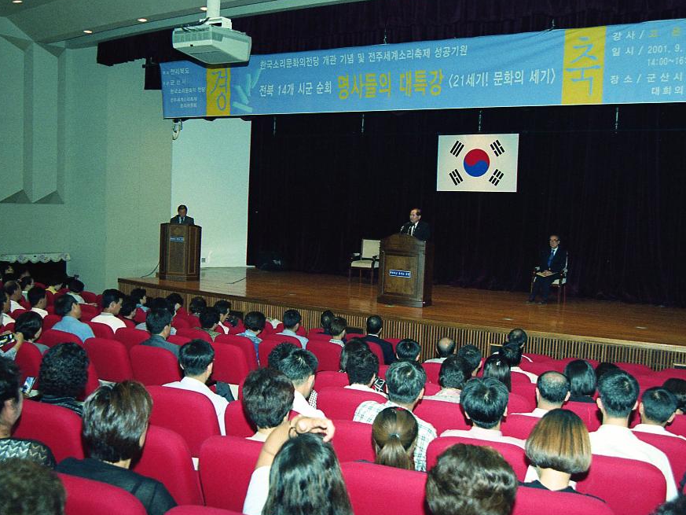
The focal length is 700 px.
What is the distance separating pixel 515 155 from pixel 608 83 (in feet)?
13.3

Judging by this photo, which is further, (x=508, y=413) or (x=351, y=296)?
(x=351, y=296)

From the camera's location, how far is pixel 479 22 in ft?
27.3

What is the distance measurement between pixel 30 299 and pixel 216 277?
5.82 meters

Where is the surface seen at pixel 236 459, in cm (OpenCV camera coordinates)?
(-35, 66, 228)

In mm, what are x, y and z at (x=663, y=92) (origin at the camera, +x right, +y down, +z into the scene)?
(3258, -1681, 7418)

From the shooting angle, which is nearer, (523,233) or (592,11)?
(592,11)

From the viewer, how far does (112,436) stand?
2.06 meters

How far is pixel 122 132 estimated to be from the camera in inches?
447

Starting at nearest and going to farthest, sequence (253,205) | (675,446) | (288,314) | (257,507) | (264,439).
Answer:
(257,507) < (264,439) < (675,446) < (288,314) < (253,205)

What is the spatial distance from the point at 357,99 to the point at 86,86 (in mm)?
5019

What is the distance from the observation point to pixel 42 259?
10938mm

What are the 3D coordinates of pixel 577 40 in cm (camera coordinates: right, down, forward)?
(253, -235, 782)

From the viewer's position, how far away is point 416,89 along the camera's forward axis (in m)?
8.65

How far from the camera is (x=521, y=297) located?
11.3 meters

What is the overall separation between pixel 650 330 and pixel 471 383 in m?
6.21

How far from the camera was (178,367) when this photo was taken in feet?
13.8

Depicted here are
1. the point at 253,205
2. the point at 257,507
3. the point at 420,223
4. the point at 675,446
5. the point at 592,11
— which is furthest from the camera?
the point at 253,205

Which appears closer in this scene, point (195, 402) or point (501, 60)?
point (195, 402)

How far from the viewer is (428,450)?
2.60 m

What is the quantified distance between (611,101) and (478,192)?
4.78 m

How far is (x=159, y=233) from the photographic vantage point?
12114 mm

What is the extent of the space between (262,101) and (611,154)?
5597 millimetres
